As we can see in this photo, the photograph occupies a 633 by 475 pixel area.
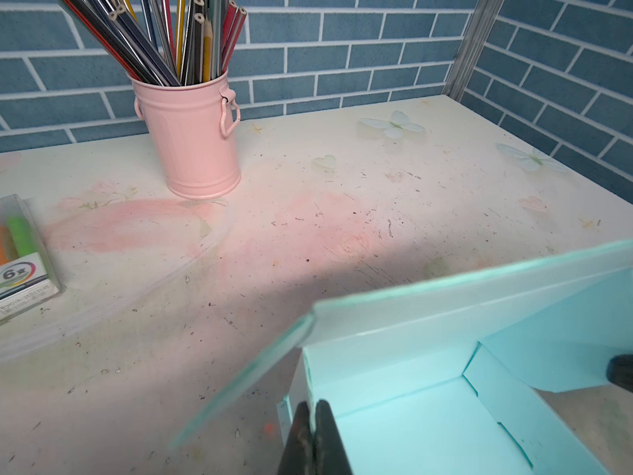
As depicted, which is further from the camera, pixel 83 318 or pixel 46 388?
pixel 83 318

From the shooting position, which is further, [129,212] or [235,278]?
[129,212]

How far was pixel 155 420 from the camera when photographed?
17.2 cm

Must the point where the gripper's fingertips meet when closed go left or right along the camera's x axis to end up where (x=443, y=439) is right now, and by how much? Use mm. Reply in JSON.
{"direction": "right", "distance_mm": 93}

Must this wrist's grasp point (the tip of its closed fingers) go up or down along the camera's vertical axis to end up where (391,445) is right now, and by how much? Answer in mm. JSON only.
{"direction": "down", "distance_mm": 76}

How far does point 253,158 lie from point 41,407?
1.083 ft

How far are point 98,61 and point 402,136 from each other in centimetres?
46.7

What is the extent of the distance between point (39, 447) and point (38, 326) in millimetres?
92

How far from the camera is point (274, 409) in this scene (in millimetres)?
183

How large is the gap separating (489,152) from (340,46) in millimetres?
320

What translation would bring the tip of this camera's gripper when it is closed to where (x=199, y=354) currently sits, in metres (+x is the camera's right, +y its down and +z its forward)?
(-0.091, 0.029, 0.115)

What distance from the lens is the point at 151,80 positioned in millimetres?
247

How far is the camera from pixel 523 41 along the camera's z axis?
56.0 cm

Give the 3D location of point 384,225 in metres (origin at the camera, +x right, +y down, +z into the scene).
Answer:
(0.082, -0.011, 0.329)

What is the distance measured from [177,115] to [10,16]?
0.259m

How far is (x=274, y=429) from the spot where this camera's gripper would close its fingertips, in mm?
112

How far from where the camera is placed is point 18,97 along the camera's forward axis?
0.360 m

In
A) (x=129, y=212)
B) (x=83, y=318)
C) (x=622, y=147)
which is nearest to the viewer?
(x=83, y=318)

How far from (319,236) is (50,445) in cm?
26.0

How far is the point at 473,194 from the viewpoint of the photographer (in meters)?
0.390

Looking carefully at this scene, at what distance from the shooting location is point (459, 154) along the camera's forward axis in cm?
46.6

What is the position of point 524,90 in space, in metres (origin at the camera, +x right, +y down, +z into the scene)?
(0.419, -0.276, 0.574)

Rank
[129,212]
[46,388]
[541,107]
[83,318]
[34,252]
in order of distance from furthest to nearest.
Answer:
[541,107] → [129,212] → [34,252] → [83,318] → [46,388]

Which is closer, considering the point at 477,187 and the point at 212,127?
the point at 212,127

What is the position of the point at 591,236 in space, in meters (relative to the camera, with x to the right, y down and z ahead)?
(0.358, 0.000, 0.355)

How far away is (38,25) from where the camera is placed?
1.097ft

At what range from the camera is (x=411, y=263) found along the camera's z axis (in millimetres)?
292
